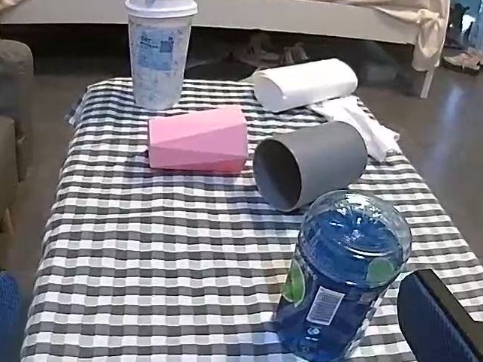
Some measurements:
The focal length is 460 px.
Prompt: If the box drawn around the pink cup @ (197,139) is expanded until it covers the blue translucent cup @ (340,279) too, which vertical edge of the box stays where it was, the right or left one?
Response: Left

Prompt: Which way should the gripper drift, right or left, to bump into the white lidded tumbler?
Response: Left

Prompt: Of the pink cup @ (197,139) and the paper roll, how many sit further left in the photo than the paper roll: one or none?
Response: One

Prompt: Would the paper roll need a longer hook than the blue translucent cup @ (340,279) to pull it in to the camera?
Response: Yes

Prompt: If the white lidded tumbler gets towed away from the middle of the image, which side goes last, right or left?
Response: Right

